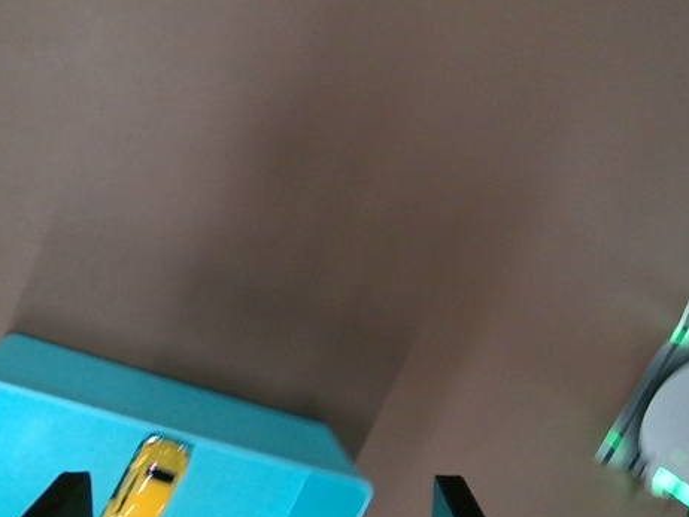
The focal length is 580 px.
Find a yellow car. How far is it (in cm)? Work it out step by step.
Location: (139, 502)
Opposite edges: (123, 479), (167, 503)
Apparent span = sqrt((167 - 123)**2 + (503 - 479)**2) = 50 px
Actual span ~ 4.5 cm
Distance = focal length * actual span / apparent span = 580 * 4.5 / 50 = 52.2 cm
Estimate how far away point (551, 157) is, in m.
0.529
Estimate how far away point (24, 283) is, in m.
0.461
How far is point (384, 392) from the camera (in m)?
0.558
